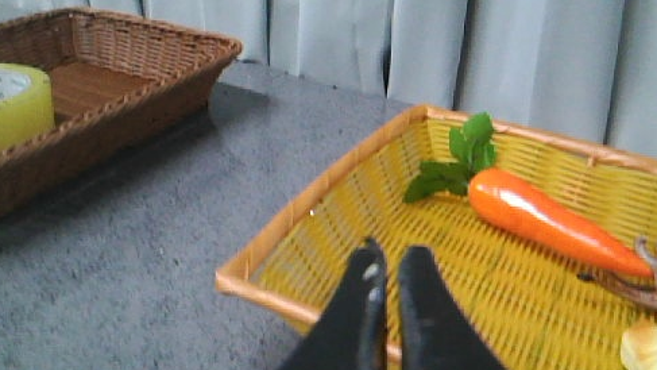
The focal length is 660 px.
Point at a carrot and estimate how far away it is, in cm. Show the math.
Position in the image: (543, 222)
Edges: (471, 181), (635, 277)
Apparent size = sqrt((635 - 471)^2 + (277 - 181)^2) = 190 px
Physical size ≈ 13.2 cm
Distance from the camera = focal length * physical size / apparent size = 660 * 13.2 / 190 = 45.9 cm
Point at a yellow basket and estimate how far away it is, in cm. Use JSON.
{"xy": [445, 234], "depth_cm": 49.8}
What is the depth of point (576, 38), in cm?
66.1
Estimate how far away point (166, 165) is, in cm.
56.9
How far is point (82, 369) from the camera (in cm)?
36.4
